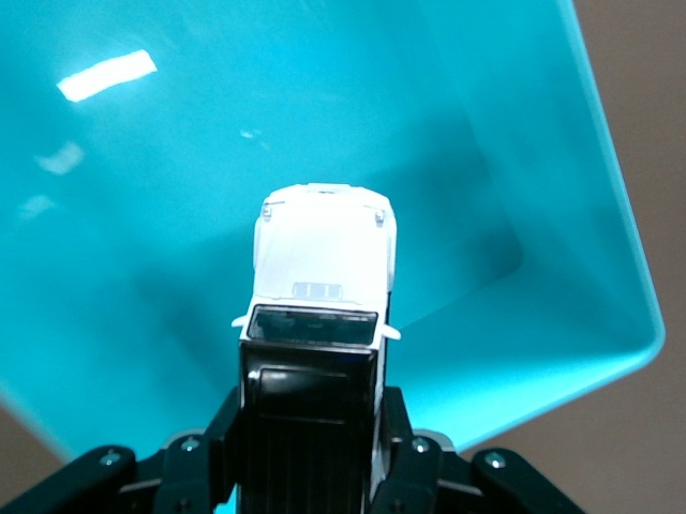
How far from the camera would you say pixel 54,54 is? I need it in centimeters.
Roughly 20.6 cm.
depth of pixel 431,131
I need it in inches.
Maybe 9.3 in.
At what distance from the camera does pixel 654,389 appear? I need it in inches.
About 12.5 in.
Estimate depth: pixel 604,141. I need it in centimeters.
I'd estimate 14.9 cm.
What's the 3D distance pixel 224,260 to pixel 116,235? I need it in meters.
The distance is about 0.062 m.
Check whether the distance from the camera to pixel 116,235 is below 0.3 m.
yes
